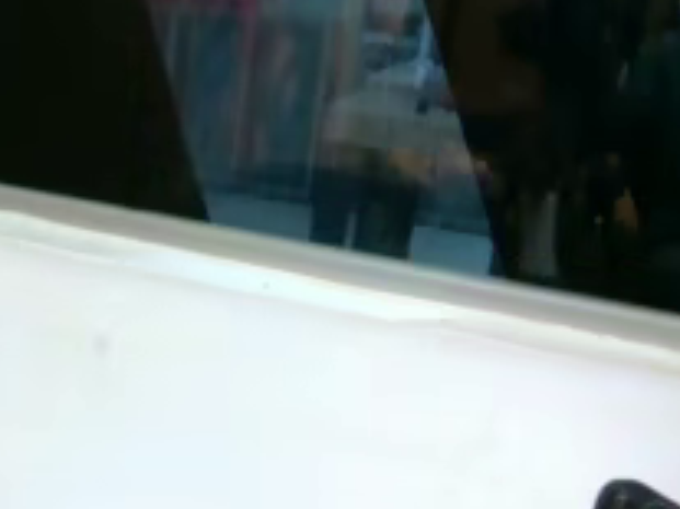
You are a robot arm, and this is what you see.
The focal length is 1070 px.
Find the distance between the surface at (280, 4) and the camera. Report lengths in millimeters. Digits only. 717
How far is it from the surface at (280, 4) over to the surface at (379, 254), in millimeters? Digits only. 183
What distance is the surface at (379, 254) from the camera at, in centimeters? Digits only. 75.1
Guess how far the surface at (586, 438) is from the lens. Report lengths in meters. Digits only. 0.716
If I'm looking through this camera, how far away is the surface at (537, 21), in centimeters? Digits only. 69.5
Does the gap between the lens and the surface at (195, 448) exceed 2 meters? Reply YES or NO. NO
